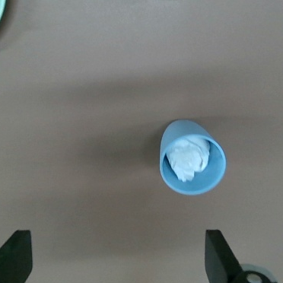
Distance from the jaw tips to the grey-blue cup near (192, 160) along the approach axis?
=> Approximately 231 mm.
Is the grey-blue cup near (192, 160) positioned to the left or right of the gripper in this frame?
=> Pretty sure it's right.
